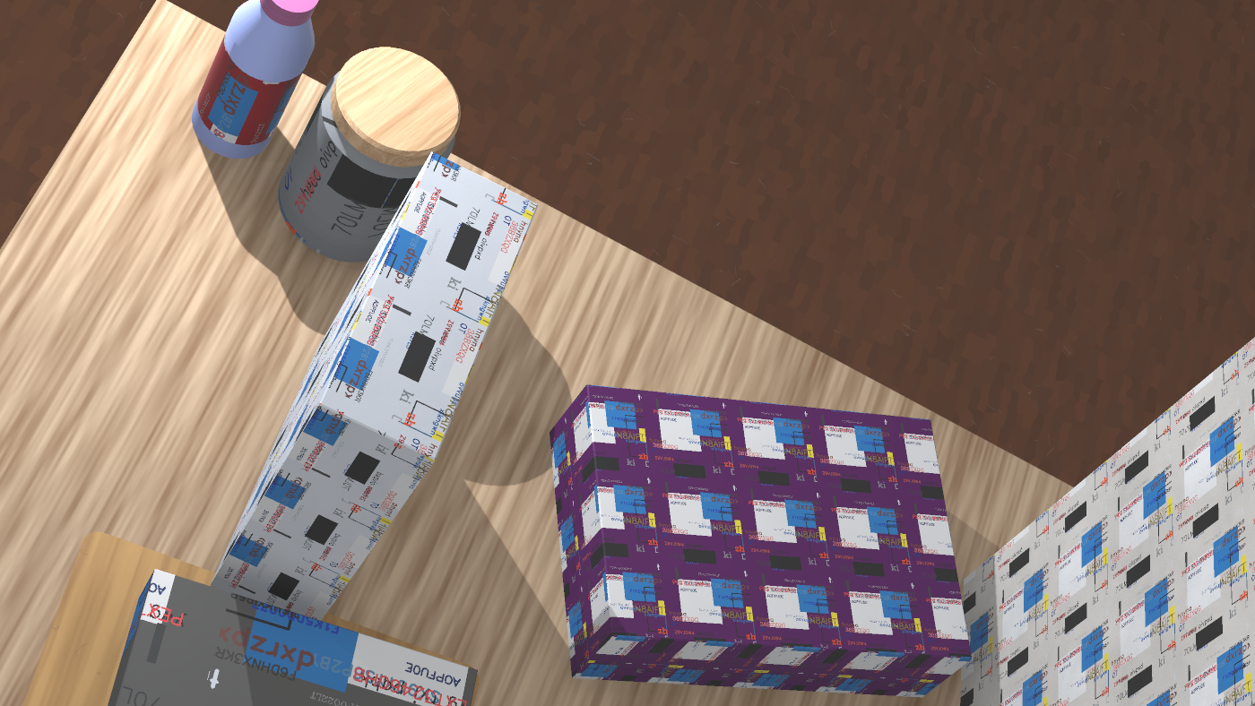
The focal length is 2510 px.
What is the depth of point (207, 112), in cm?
144.0
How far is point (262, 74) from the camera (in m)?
1.39
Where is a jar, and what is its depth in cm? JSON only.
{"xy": [366, 150], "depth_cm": 136.5}
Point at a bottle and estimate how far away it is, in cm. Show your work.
Position in the image: (254, 75)
Endpoints: (216, 54), (294, 89)
Size in the image = √((294 - 216)² + (89 - 54)²) = 85 px
Real size ≈ 4.7 cm
Distance = focal length · real size / size in the image = 2510 · 4.7 / 85 = 138.8 cm
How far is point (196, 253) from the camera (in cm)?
142.2
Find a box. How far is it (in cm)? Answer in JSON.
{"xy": [378, 391], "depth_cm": 117.3}
